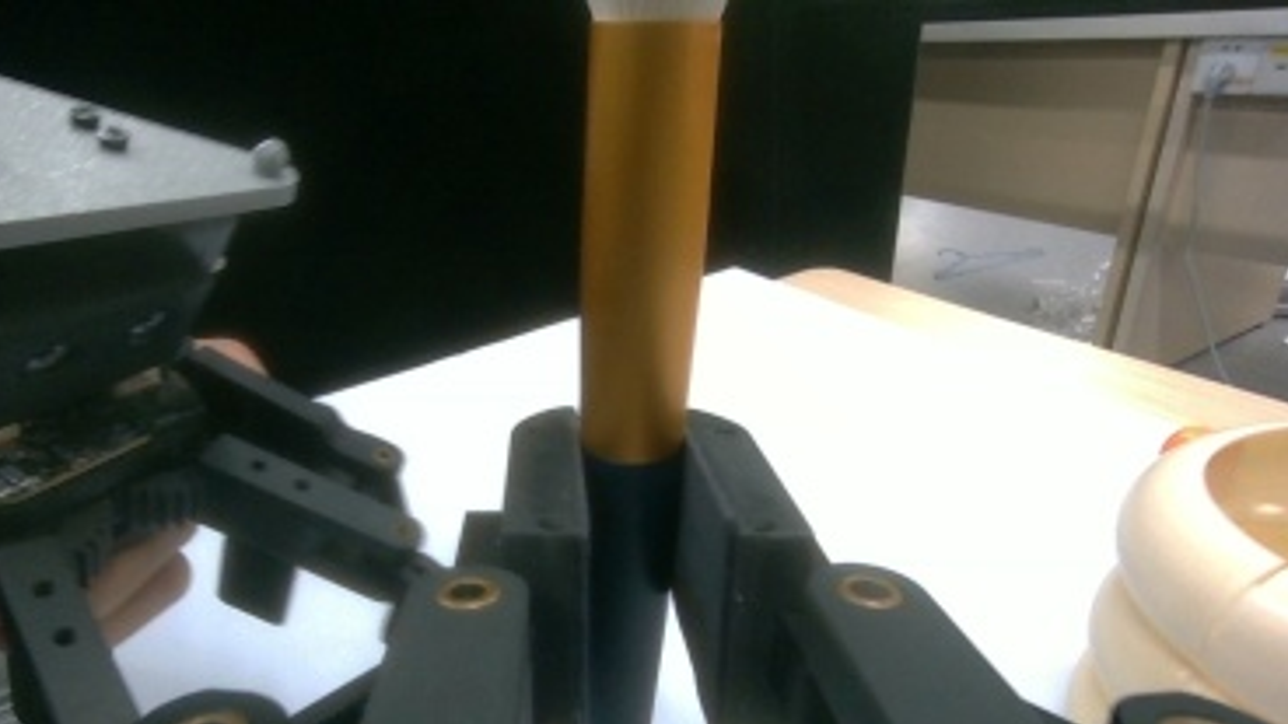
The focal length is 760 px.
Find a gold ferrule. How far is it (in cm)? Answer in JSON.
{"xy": [652, 61], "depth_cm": 7.6}
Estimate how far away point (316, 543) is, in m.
0.164
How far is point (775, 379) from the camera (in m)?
0.464
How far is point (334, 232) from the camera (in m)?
0.741
